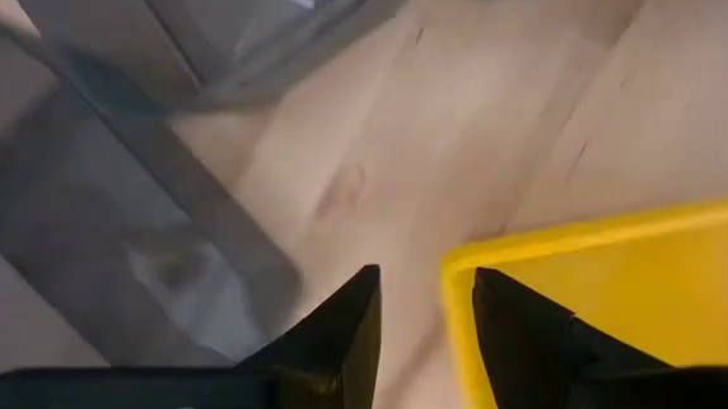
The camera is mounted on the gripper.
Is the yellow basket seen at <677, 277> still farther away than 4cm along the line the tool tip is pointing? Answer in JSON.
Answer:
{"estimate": true}
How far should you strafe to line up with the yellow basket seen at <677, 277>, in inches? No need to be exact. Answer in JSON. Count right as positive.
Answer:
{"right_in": 6}
